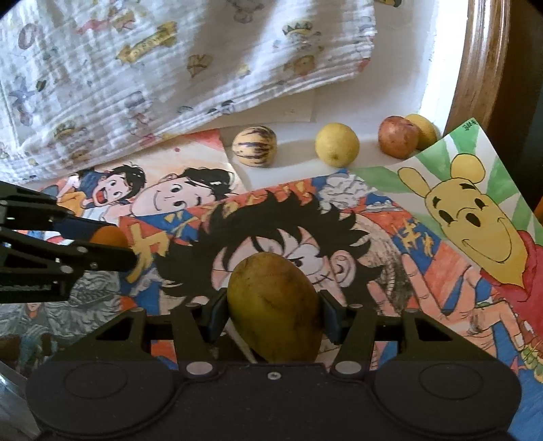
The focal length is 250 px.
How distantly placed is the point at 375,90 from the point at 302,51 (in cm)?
16.0

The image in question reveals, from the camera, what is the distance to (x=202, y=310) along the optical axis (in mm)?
104

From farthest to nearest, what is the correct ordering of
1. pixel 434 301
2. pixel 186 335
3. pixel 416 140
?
pixel 416 140, pixel 434 301, pixel 186 335

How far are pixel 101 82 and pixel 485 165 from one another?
1.722ft

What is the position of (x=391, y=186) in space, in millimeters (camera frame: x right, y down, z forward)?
(145, -58, 285)

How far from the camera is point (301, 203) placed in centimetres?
25.8

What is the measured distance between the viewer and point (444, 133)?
13.44 inches

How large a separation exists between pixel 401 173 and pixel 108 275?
0.361 metres

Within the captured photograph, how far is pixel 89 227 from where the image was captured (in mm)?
159

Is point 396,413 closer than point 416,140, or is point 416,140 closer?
point 396,413

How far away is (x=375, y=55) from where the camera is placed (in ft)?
0.953

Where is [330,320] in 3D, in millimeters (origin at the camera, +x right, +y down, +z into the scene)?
(25, 38, 107)

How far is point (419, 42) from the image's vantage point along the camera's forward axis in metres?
0.279

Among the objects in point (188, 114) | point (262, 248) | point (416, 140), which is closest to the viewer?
point (262, 248)

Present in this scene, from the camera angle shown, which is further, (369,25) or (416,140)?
(416,140)

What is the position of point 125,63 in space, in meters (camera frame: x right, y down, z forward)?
(-0.164, -0.188, 0.195)

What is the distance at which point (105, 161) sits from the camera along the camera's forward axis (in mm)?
280

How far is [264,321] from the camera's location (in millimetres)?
111

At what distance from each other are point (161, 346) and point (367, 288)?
15.8 cm

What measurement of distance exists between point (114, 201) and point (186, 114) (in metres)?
0.139

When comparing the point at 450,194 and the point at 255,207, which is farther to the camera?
the point at 450,194

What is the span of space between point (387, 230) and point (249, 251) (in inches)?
4.99

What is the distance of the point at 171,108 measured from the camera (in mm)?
262
